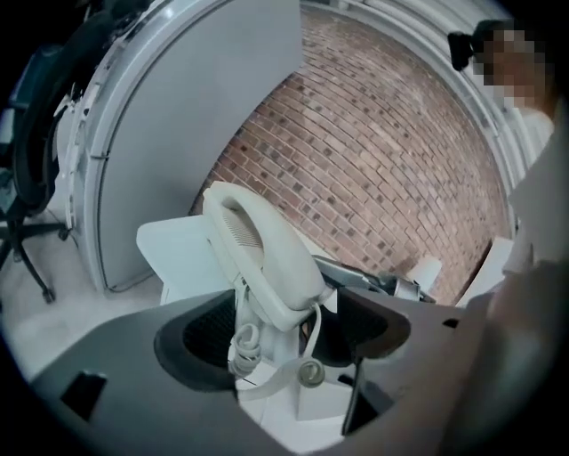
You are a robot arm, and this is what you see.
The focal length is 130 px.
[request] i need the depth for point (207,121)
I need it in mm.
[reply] 388 millimeters
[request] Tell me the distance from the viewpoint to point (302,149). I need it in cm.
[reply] 60.9 centimeters
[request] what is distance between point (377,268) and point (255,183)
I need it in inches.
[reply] 32.3 inches
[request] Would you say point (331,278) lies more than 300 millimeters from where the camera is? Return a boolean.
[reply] False
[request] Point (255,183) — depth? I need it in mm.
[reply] 669 millimeters
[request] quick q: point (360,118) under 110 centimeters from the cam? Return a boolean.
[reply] True
